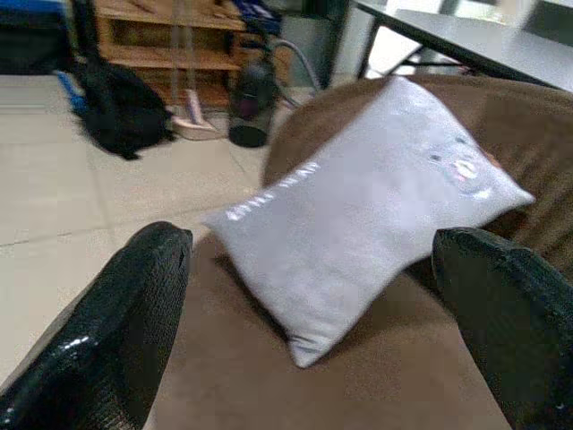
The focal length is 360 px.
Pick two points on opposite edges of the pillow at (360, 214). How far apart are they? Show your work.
Real span ≈ 37.9 cm
Edges: (254, 293), (469, 135)
Span in the image = √((469 - 254)² + (293 - 135)²) = 267 px
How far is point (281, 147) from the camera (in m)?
0.658
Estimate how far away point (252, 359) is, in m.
0.472
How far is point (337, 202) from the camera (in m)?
0.481
